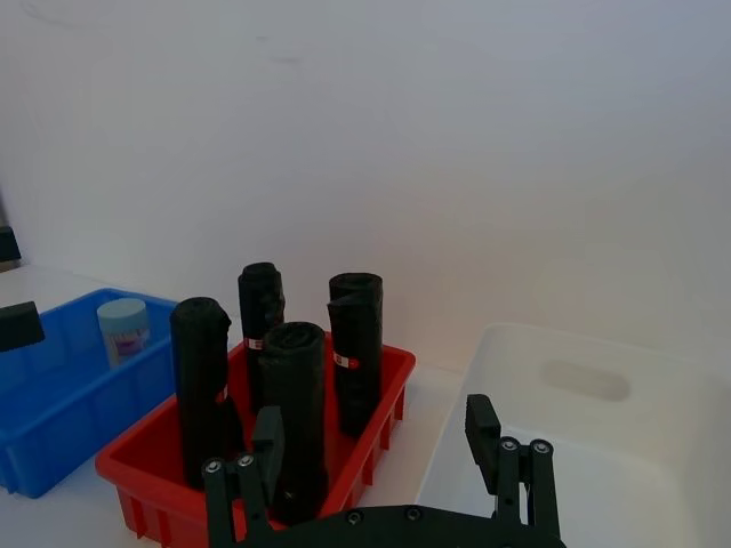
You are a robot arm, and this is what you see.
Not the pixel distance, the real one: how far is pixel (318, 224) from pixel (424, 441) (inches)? I get 11.0in.
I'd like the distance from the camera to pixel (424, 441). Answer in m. I'd estimate 0.441m.
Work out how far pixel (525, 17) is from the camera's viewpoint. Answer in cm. I'd say 39.7cm.
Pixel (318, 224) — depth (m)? Approximately 0.557m.
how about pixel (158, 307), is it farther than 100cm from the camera no
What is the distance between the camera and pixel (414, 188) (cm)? The depth is 49.3cm.
